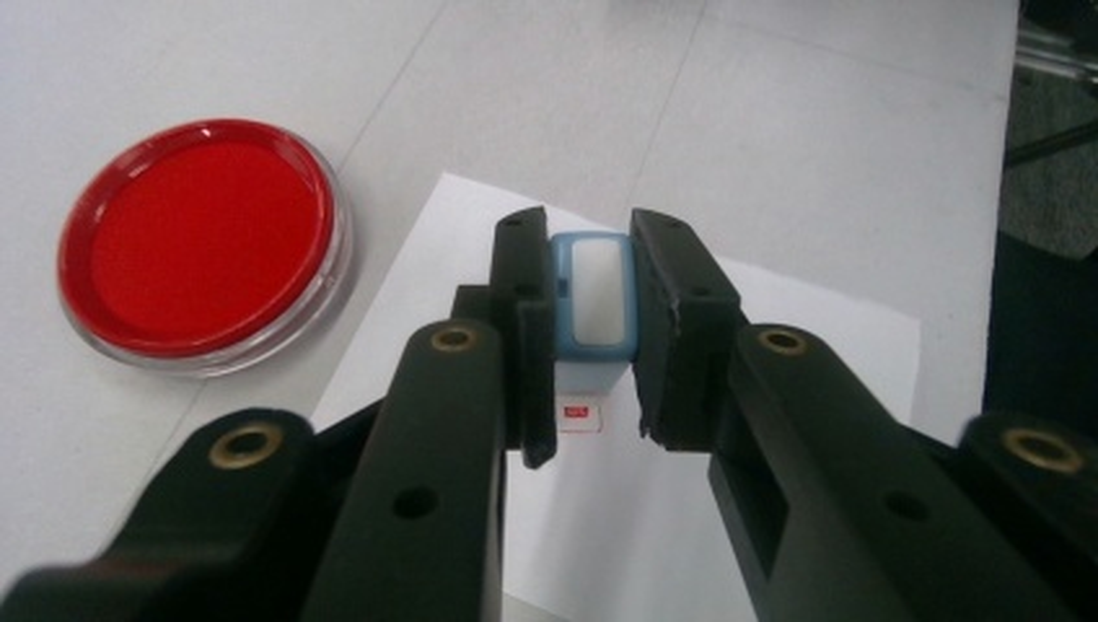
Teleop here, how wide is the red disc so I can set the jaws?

7 centimetres

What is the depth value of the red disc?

16 centimetres

